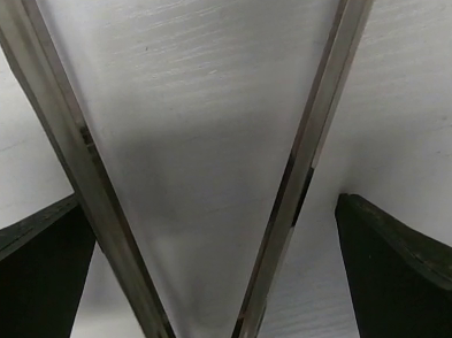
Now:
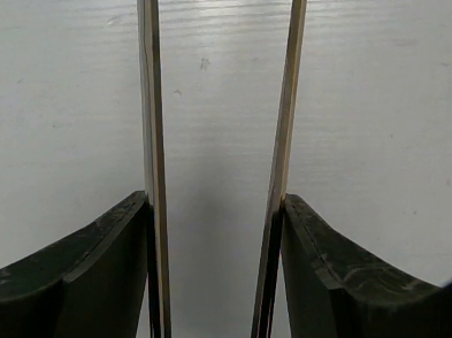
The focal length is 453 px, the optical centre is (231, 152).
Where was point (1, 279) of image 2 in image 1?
on the gripper
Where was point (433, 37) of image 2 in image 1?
out of view
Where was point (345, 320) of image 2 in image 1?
on the gripper
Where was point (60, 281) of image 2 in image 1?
on the gripper
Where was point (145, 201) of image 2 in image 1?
on the gripper
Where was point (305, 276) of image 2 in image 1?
on the gripper
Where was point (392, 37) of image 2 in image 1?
out of view
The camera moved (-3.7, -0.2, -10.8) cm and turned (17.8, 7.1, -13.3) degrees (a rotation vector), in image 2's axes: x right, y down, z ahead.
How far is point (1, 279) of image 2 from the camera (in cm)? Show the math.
In image 1: it moves with the camera, so can't triangulate
Depth by eye ≈ 7.8 cm
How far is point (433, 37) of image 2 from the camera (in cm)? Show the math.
In image 1: out of view, so can't triangulate
Depth by eye ≈ 22.9 cm
